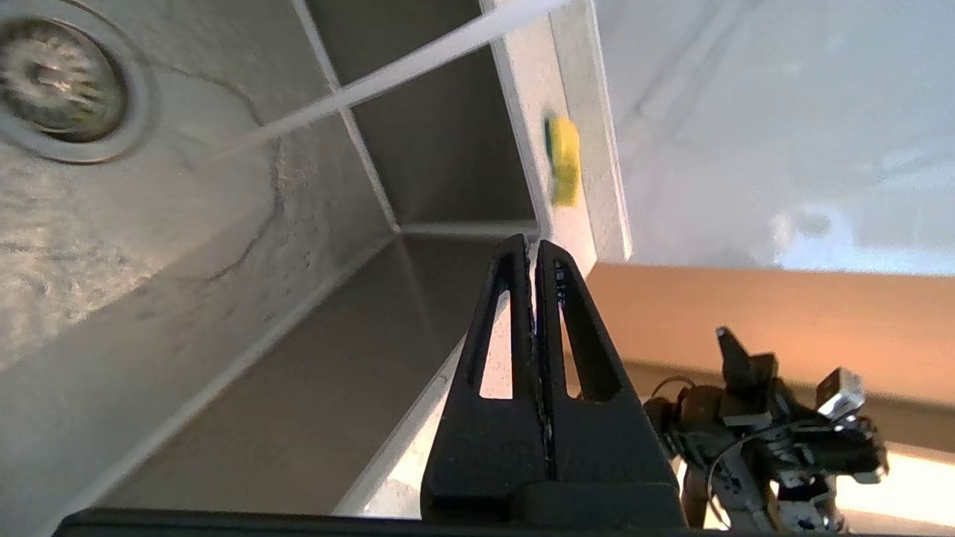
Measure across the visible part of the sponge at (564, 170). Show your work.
Physical size ~ 9.6 cm
Edge pixels: (561, 116), (567, 206)
Size in pixels = sqrt((567 - 561)**2 + (206 - 116)**2) = 90 px
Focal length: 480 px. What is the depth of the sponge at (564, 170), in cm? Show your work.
Distance from the camera = focal length * physical size / size in pixels = 480 * 9.6 / 90 = 51.2 cm
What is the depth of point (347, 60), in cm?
52.8
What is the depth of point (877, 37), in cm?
41.9
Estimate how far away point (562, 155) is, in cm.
51.0
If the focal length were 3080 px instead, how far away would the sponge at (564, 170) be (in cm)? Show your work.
Distance from the camera = focal length * physical size / size in pixels = 3080 * 9.6 / 90 = 328.5 cm
